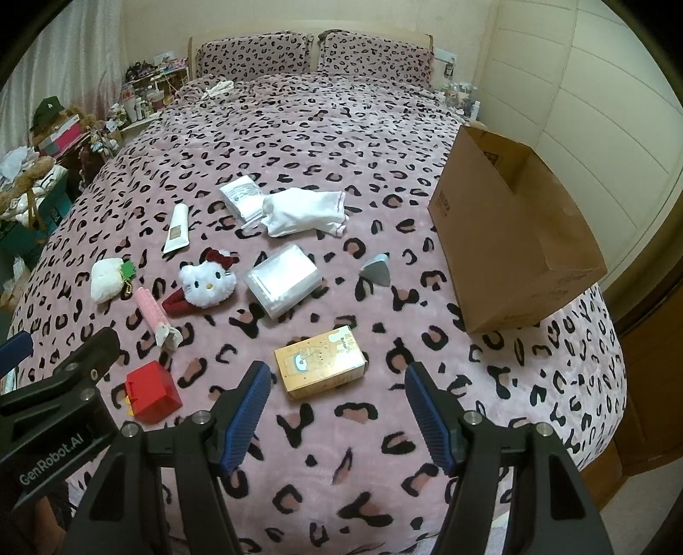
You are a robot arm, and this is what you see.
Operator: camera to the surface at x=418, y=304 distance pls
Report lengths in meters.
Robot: Around 0.326 m
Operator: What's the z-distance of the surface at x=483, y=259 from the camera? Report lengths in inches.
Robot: Around 10.5 in
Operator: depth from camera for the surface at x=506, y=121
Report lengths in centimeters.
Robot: Around 112.7 cm
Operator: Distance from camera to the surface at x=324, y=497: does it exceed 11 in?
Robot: No
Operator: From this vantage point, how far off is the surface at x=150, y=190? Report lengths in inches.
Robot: Around 16.8 in
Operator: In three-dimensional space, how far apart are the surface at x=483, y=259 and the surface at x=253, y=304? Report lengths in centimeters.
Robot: Around 28.2 cm
